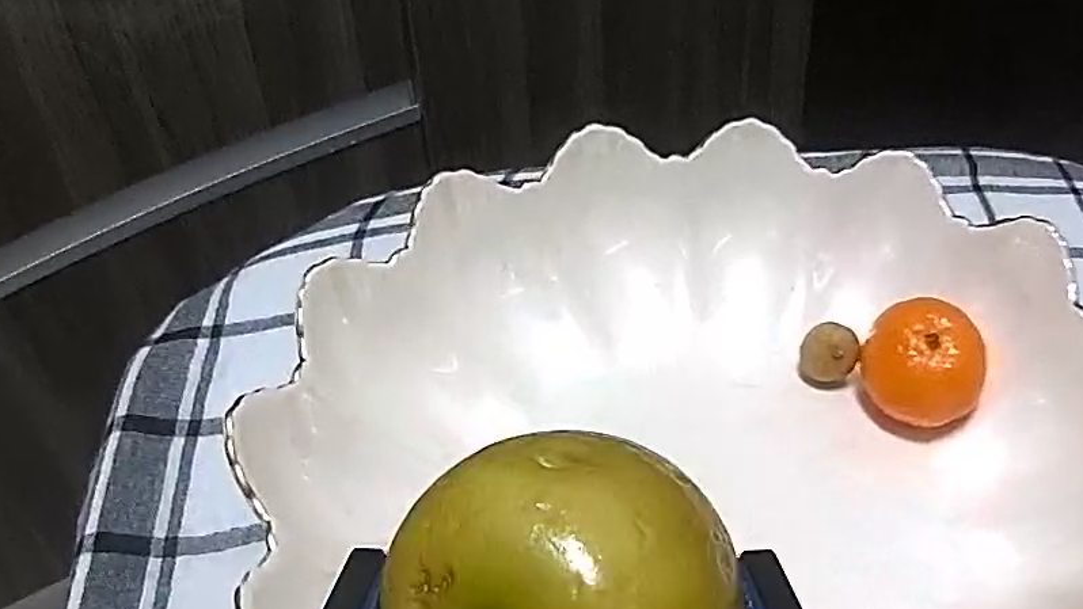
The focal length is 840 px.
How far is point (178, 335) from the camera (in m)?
0.342
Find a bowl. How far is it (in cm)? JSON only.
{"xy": [1011, 563], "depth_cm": 23.8}
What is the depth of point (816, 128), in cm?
82.3
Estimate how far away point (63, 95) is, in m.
0.466
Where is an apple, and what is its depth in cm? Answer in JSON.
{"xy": [558, 587], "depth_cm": 9.0}
